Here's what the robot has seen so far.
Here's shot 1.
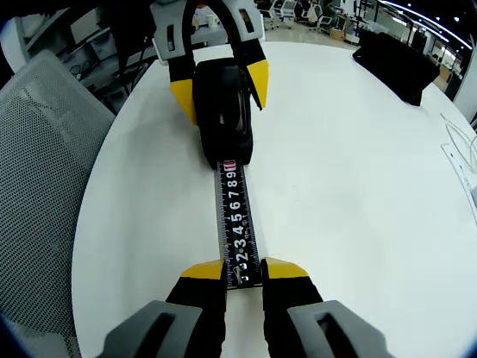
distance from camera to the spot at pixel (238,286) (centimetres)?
about 10.8cm
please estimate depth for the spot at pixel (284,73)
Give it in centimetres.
about 28.0cm
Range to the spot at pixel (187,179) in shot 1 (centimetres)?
about 17.0cm
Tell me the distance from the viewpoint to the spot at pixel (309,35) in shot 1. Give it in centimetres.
about 282.0cm
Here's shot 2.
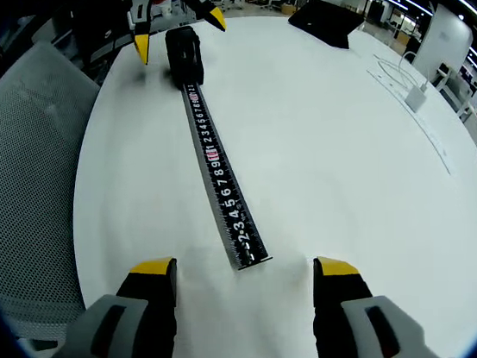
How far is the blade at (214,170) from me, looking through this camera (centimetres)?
about 16.3cm
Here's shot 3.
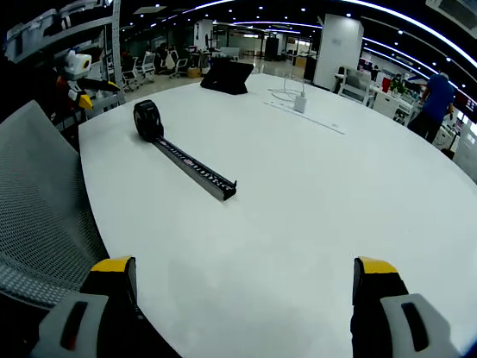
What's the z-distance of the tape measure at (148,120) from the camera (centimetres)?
about 34.7cm
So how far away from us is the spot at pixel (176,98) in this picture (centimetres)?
about 62.7cm
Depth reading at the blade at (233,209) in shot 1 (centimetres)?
about 14.1cm
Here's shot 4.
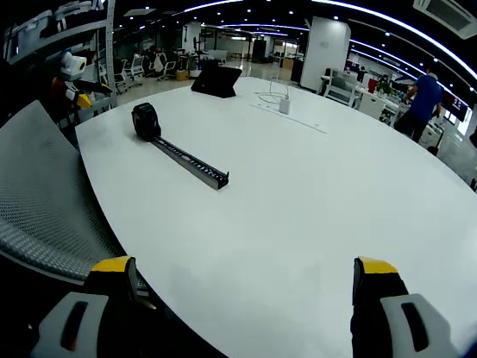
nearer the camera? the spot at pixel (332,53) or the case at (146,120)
the case at (146,120)
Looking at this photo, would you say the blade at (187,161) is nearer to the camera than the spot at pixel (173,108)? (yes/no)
yes
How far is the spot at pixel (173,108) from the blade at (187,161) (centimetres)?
about 35.9cm
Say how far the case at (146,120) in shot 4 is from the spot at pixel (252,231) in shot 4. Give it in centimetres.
about 34.1cm
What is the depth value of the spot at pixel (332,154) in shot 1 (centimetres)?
about 17.5cm
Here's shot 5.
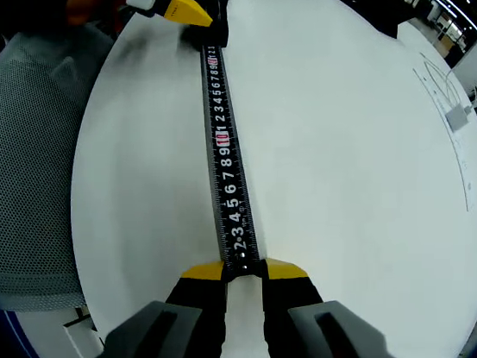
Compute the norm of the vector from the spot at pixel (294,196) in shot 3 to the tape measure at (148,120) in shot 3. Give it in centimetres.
about 32.9cm
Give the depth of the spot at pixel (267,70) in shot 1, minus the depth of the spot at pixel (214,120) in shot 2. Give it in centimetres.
-6.1cm
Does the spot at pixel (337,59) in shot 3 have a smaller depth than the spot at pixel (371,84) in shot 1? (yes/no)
no
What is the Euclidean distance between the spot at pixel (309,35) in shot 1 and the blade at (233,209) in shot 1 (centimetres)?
about 436.6cm
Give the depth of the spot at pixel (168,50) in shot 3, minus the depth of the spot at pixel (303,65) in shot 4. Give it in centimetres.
-86.5cm
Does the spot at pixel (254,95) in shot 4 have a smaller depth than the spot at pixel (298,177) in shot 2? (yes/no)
no
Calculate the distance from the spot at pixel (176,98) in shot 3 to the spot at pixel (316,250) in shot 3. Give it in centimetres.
about 66.9cm
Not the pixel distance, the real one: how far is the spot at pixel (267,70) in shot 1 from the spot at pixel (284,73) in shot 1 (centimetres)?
about 17.3cm
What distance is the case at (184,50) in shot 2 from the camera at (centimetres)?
about 19.0cm
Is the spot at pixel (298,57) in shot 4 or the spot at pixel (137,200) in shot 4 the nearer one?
the spot at pixel (137,200) in shot 4
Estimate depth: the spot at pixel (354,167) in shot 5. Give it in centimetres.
about 14.0cm
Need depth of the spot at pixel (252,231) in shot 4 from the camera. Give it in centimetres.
about 24.7cm
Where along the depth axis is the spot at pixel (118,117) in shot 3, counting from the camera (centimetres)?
about 50.6cm
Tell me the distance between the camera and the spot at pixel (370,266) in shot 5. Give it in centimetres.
about 11.8cm
